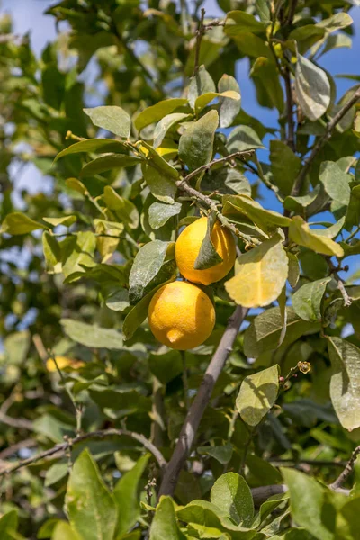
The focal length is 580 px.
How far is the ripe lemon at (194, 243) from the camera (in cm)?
63.3
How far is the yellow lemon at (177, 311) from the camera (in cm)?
63.9
